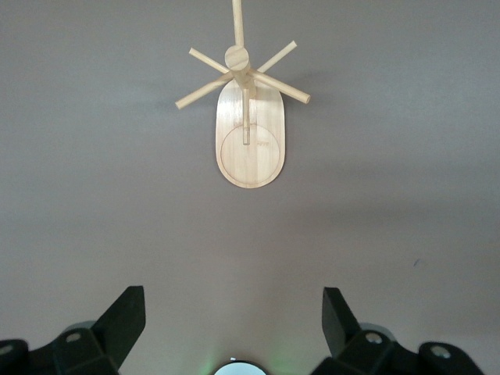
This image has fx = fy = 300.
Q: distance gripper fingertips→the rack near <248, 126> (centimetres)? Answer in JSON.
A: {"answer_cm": 35.3}
